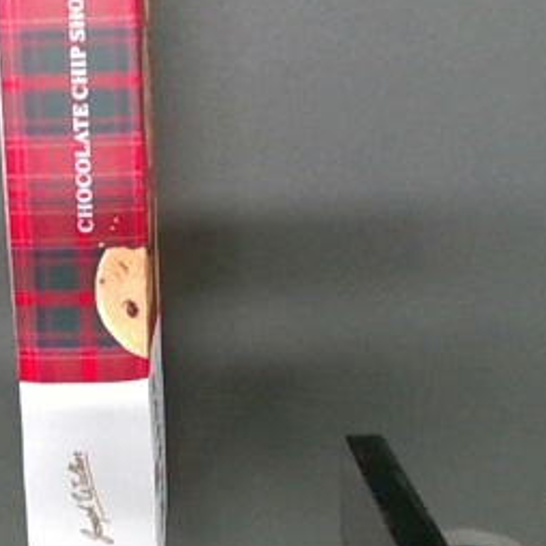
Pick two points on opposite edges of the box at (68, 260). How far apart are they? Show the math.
Physical size: about 4.0 cm
Opposite edges: (11, 264), (154, 256)
Size in the image = sqrt((154 - 11)^2 + (264 - 256)^2) = 143 px
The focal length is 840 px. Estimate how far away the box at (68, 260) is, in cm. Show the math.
Depth = focal length * physical size / size in the image = 840 * 4.0 / 143 = 23.5 cm
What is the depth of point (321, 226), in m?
0.325
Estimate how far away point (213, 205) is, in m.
0.325
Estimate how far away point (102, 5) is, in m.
0.221
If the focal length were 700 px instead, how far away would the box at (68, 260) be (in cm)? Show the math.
Depth = focal length * physical size / size in the image = 700 * 4.0 / 143 = 19.6 cm
